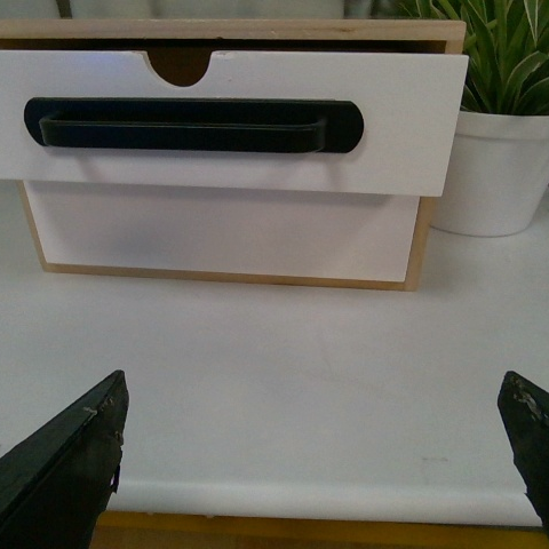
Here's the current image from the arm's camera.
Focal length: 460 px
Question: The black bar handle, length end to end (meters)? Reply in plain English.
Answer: About 0.217 m, I think.

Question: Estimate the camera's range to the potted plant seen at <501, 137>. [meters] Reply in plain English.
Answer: About 0.424 m from the camera.

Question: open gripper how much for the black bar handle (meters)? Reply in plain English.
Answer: I'd say 0.029 m.

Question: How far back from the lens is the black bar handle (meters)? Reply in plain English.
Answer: 0.271 m, roughly.

